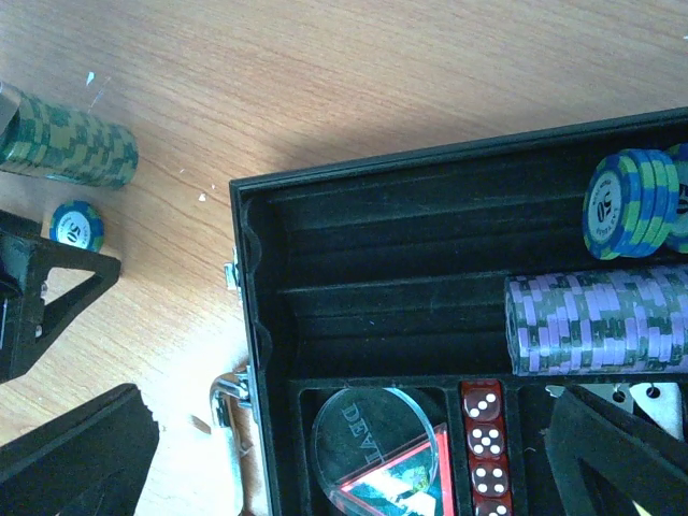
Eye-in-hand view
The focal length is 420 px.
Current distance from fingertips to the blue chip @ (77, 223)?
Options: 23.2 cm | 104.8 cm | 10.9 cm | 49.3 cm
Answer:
23.2 cm
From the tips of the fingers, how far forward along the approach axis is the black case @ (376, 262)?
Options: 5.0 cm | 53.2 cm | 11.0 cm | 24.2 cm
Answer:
11.0 cm
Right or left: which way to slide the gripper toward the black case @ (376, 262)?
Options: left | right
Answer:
right
